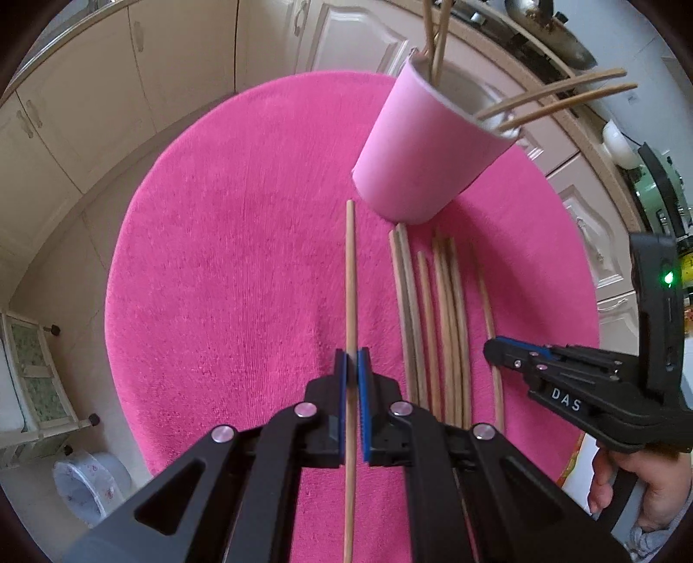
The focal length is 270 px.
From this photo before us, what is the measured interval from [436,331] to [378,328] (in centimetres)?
4.7

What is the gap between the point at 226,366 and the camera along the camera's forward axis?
0.140m

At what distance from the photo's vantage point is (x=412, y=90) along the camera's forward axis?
11.0cm

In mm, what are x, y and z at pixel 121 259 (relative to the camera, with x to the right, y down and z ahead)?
(-158, -22, 134)

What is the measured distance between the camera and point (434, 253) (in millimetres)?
199

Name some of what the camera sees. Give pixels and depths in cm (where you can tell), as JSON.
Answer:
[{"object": "pink cup", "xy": [429, 156], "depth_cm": 13.5}, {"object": "round pink cloth", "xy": [225, 269], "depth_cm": 15.5}, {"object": "white bin", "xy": [91, 481]}]

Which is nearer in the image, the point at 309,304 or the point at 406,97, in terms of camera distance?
the point at 406,97

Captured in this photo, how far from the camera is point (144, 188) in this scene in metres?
0.150

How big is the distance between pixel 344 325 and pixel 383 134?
0.127 metres

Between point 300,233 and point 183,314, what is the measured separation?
9.3cm

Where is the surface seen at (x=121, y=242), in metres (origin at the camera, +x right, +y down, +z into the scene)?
(-0.162, -0.034, 0.136)

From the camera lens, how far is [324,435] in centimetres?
6.9

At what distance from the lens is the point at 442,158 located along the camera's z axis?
5.19 inches

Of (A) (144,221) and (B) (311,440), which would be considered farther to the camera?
(A) (144,221)

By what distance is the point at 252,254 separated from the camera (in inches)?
6.37

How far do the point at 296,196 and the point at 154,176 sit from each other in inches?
4.72

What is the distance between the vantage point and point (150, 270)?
0.139 metres

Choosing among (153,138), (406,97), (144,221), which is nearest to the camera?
(406,97)
